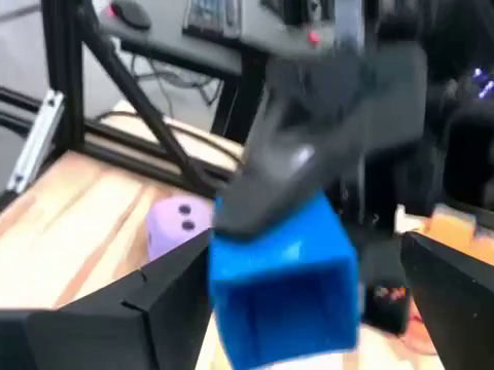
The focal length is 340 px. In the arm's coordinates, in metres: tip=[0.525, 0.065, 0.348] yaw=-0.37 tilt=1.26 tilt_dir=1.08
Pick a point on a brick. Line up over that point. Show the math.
Brick: at (282, 268)
Going straight down, the gripper lands at: (314, 243)
Offset right in the picture ≈ -0.018 m
Offset up in the picture ≈ -0.026 m
Picture right, in the arm's axes = (cos(yaw), sin(yaw)) = (cos(-0.37), sin(-0.37)) = (0.932, -0.362)
Picture up, in the arm's axes = (-sin(yaw), cos(yaw)) = (0.362, 0.932)
Move = offset right × picture right + offset up × picture up = -0.018 × (0.932, -0.362) + (-0.026) × (0.362, 0.932) = (-0.026, -0.018) m
Goal = tip + move = (0.525, 0.065) + (-0.026, -0.018) = (0.499, 0.047) m
Distance to move = √((-0.026)² + (-0.018)²) = 0.032 m
Lined up before moving (within 0.02 m)? 0.032 ≥ 0.02, so no
